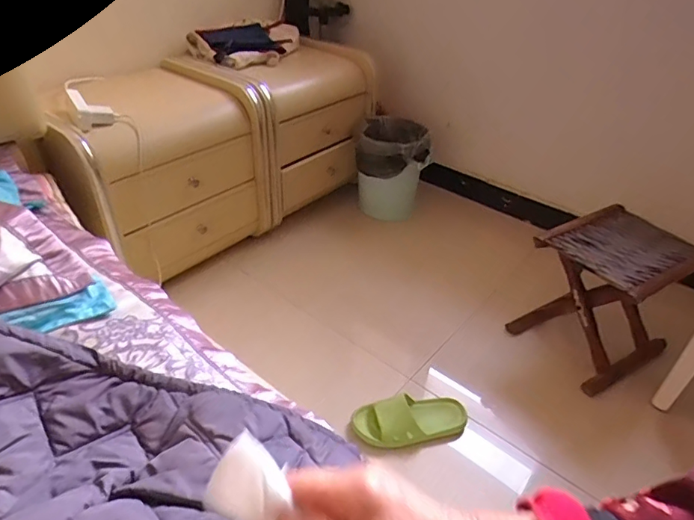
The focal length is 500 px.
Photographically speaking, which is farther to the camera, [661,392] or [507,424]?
[507,424]

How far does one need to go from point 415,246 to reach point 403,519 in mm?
1585

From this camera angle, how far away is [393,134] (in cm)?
152.6

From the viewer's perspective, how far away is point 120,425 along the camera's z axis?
53.3 centimetres

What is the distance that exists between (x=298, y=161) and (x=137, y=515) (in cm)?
117.2

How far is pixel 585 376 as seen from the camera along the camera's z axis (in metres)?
1.201

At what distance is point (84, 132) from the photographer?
40.68 inches

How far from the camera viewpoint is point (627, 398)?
3.916ft

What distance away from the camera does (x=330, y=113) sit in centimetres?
151.6

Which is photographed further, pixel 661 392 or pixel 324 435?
pixel 661 392

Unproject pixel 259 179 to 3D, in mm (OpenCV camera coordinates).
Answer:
(-241, -222, 1369)

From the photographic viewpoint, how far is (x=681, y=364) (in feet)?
3.398

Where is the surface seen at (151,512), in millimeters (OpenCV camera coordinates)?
(-162, 209, 411)

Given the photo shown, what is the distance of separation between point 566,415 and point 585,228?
47.9 centimetres

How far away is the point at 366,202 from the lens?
1659mm

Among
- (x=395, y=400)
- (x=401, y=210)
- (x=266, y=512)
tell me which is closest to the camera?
(x=266, y=512)

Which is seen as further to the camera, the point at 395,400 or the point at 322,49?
the point at 322,49

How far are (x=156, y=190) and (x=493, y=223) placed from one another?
1078mm

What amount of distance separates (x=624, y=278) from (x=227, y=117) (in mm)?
974

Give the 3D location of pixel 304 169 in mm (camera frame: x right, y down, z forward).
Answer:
(-124, -265, 1454)

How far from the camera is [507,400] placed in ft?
4.244

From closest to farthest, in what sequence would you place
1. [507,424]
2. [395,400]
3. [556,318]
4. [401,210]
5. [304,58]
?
[395,400]
[556,318]
[507,424]
[304,58]
[401,210]

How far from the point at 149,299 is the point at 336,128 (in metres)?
0.967
